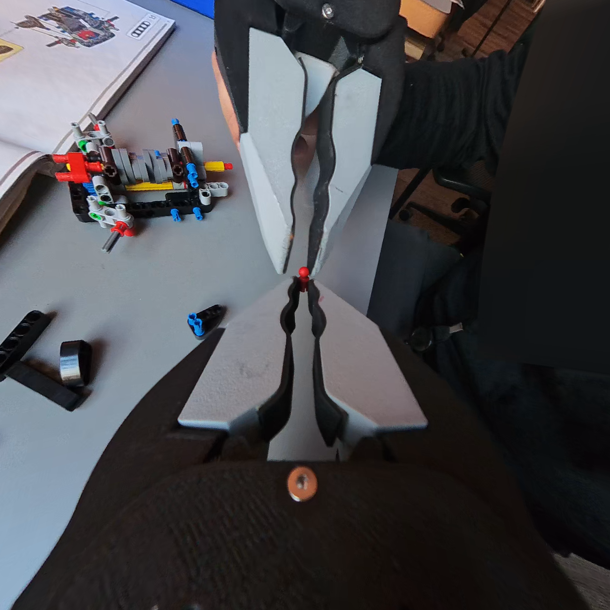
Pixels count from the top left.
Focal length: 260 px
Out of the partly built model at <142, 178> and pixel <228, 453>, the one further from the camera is the partly built model at <142, 178>.
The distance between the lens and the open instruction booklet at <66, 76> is 220 mm.
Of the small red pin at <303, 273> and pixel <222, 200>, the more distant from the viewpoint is pixel <222, 200>.
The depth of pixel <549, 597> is 40 mm.
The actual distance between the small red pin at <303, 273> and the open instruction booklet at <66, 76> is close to 286 mm.
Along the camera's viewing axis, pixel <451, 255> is 427 mm out.
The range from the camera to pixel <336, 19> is 113 mm.
